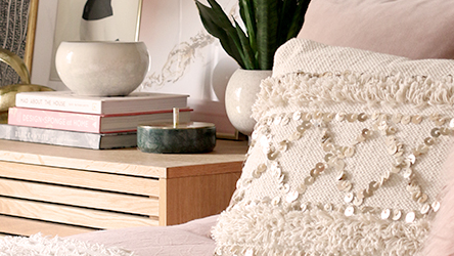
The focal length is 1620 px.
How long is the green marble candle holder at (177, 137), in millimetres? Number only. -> 129
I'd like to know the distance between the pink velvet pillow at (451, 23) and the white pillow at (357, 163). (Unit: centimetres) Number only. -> 27.5
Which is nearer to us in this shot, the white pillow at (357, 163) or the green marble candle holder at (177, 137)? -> white pillow
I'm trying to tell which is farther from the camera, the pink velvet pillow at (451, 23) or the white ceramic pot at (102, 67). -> white ceramic pot
